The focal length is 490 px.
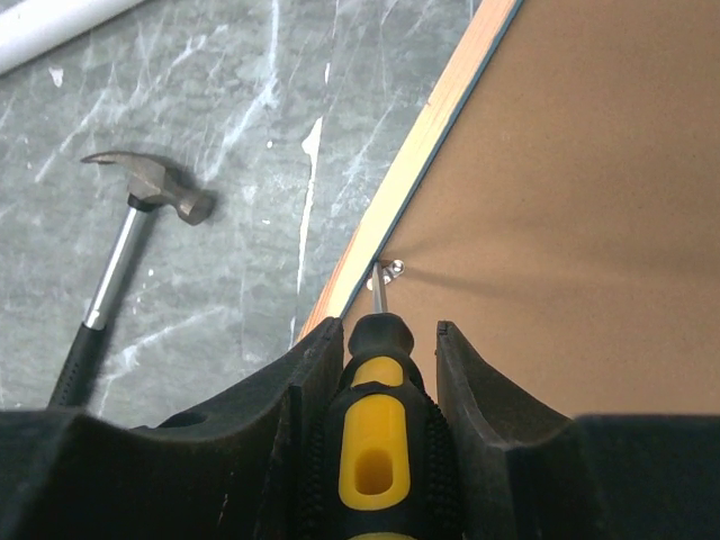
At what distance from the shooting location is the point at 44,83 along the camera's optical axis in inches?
12.89

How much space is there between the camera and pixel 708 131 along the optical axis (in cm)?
20.7

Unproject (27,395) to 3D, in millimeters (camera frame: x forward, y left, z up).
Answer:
(371, 236, -90)

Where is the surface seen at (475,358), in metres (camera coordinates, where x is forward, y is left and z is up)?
(0.107, -0.026, -0.020)

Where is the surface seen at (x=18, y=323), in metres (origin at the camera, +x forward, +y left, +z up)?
(0.364, 0.237, -0.037)

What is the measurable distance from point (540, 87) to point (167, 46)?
0.707 ft

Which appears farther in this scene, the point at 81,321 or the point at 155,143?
the point at 81,321

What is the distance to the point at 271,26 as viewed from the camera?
0.900ft

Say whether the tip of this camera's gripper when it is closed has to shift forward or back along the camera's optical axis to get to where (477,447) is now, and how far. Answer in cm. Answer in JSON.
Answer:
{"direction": "back", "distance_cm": 11.8}

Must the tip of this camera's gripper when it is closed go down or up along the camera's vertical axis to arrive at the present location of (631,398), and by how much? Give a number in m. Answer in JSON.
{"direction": "down", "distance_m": 0.047}

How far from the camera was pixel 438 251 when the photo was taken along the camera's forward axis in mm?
255

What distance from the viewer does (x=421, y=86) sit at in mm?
253

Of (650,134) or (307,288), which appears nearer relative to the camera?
(650,134)

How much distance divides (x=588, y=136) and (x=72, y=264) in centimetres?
32.7

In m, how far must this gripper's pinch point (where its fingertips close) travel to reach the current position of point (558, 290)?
0.127

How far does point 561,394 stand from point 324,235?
15.5 centimetres

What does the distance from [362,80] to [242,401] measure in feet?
0.719

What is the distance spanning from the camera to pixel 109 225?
327 millimetres

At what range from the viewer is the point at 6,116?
340 mm

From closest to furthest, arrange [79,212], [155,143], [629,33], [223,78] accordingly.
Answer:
[629,33] < [223,78] < [155,143] < [79,212]

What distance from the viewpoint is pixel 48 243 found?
0.345 m

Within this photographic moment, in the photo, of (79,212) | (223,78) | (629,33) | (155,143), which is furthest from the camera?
(79,212)

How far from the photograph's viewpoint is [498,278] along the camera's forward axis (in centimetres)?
24.6

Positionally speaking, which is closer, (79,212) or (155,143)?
(155,143)

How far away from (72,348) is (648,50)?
37.3 cm

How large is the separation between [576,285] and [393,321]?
13.7 cm

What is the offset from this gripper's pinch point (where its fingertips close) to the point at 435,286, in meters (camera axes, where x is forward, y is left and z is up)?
(0.109, -0.032, 0.009)
